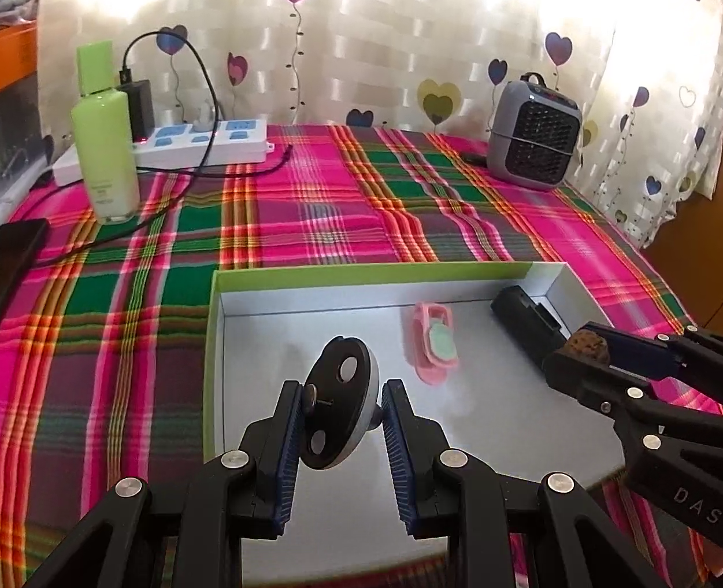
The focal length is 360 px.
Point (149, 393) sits 6.0 inches from the camera.
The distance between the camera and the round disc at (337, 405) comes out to 4.2 inches.
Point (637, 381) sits 4.1 inches from the camera.
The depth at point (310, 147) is 15.1 inches.
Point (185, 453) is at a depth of 5.4 inches.
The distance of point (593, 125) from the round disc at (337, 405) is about 29.5 inches.
